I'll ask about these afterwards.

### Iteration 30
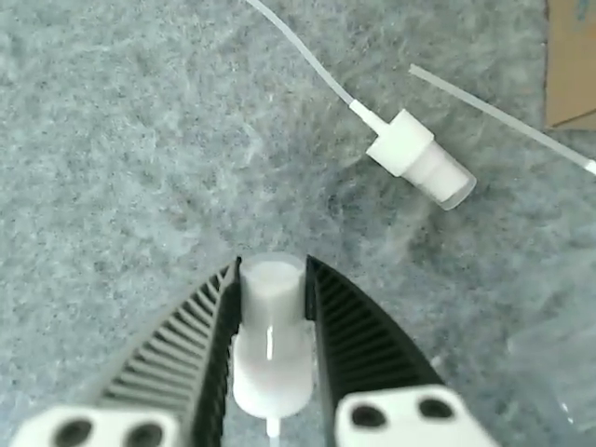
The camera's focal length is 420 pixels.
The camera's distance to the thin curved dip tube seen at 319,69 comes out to 18 centimetres.
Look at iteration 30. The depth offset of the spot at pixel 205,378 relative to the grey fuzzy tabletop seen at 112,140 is -10 centimetres.
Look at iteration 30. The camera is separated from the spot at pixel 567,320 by 17 centimetres.

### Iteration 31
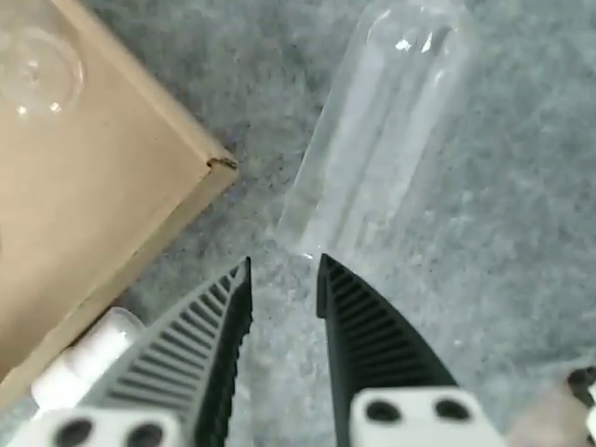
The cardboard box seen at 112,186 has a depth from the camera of 18 centimetres.
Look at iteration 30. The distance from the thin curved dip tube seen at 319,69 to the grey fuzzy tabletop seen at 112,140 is 10 centimetres.
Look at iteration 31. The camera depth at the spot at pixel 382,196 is 17 centimetres.

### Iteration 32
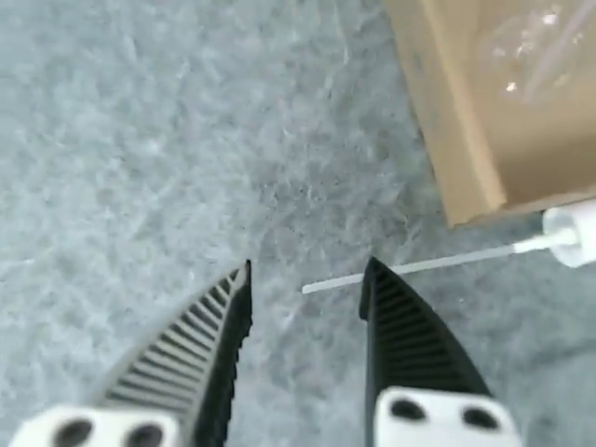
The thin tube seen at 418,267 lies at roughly 16 centimetres from the camera.
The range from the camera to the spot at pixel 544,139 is 16 centimetres.
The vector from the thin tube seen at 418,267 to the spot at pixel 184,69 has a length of 13 centimetres.
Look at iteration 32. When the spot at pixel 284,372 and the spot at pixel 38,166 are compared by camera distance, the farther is the spot at pixel 38,166.
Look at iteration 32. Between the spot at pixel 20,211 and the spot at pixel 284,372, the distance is 14 centimetres.
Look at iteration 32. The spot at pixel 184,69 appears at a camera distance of 19 centimetres.
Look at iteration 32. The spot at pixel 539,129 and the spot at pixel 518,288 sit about 6 centimetres from each other.
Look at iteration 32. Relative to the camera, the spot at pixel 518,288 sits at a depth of 16 centimetres.
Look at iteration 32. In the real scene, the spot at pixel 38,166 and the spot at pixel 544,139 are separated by 22 centimetres, point to point.
